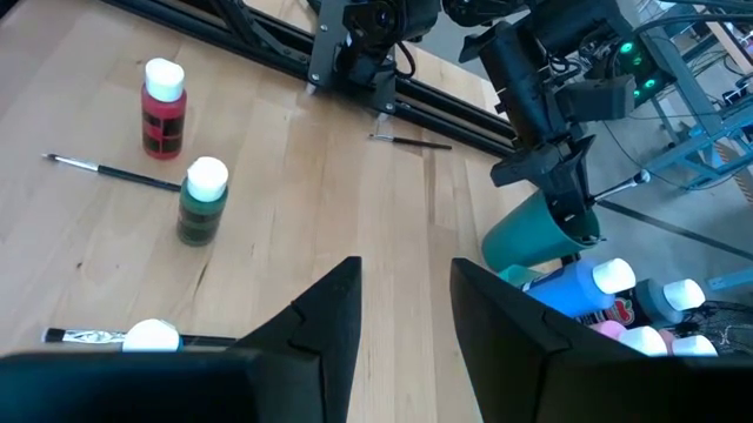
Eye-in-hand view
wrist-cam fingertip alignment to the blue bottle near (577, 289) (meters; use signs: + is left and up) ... [-0.18, -0.14]
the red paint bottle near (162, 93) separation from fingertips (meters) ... 0.28
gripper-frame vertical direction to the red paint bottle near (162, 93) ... up
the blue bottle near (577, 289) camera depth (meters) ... 0.35
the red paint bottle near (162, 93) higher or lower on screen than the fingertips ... higher
